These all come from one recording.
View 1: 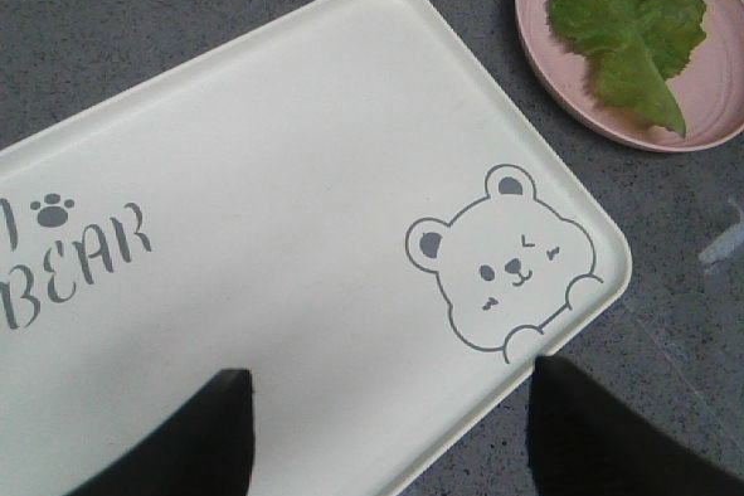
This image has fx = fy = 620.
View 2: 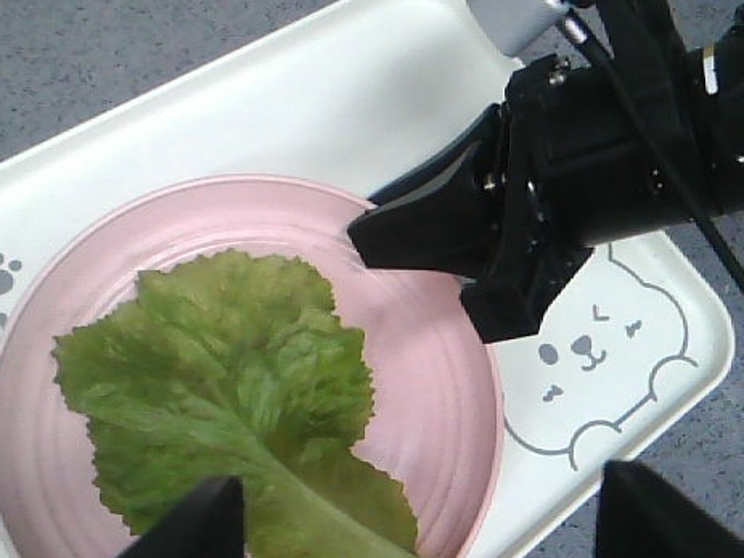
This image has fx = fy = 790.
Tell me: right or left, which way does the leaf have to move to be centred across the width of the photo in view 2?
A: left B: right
B
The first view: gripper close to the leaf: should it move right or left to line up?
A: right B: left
A
